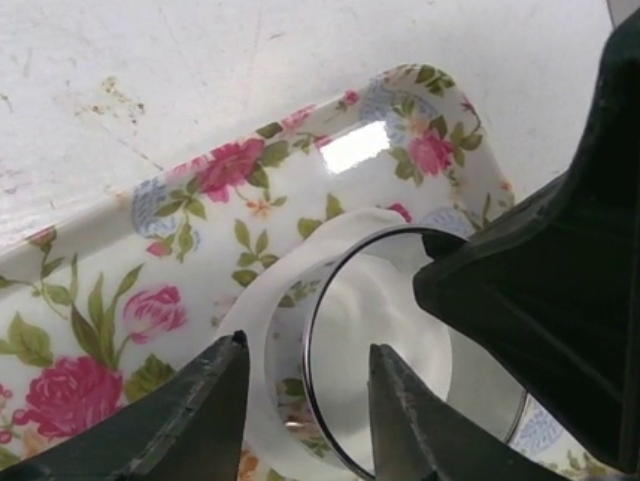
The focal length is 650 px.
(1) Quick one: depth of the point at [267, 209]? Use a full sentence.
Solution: The distance between the lens and the point at [267, 209] is 217 mm.
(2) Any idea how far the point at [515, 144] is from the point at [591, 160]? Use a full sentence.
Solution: The distance separating the point at [515, 144] and the point at [591, 160] is roughly 164 mm.
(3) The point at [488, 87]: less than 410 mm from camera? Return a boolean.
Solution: True
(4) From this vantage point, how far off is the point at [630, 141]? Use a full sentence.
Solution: From the viewpoint of this photo, the point at [630, 141] is 104 mm away.
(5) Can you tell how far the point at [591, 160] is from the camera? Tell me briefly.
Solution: The point at [591, 160] sits 108 mm from the camera.
